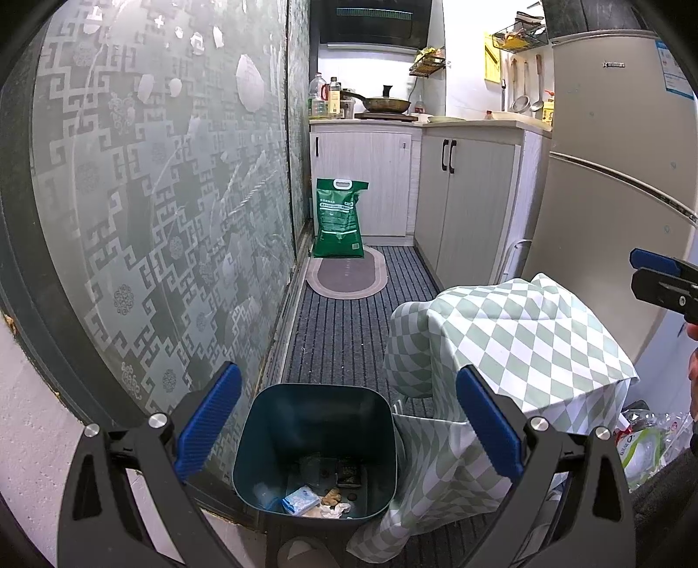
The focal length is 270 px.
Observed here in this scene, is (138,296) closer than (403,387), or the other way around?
(138,296)

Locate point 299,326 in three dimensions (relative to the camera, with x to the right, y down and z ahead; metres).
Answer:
(-0.174, 0.134, 0.968)

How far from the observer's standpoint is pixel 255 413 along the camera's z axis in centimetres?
38.3

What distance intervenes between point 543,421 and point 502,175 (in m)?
0.695

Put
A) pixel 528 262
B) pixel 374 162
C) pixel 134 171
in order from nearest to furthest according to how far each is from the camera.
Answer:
pixel 134 171, pixel 528 262, pixel 374 162

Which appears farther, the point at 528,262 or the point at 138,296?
the point at 528,262

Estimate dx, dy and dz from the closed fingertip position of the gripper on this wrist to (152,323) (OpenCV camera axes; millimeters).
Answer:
(-210, 1, 102)

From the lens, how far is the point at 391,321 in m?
0.454

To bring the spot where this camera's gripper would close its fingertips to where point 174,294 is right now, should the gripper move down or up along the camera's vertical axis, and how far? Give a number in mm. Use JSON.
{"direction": "up", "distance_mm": 29}

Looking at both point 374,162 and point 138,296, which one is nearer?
point 138,296

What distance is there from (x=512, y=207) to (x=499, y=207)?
49 mm

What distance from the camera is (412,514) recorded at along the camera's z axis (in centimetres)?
20.8

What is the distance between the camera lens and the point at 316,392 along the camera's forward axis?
0.424m

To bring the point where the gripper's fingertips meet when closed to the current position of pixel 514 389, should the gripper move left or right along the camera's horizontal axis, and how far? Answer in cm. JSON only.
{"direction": "right", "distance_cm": 16.4}

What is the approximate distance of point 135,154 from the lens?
0.178 meters

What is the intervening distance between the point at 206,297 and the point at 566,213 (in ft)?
2.314

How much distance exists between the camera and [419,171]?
1.315 metres

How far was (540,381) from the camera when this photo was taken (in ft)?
0.708

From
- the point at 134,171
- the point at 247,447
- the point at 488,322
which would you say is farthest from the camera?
the point at 247,447

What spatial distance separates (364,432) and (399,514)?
0.232m

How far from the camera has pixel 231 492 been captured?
0.335m

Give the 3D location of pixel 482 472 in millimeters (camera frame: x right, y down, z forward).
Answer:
(138, 184, 199)

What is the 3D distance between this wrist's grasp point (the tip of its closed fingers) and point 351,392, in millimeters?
319

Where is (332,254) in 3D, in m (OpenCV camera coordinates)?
(-0.077, -0.185, 1.420)

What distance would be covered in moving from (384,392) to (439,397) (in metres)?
0.441

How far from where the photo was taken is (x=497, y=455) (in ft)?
0.219

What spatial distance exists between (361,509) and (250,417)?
340 mm
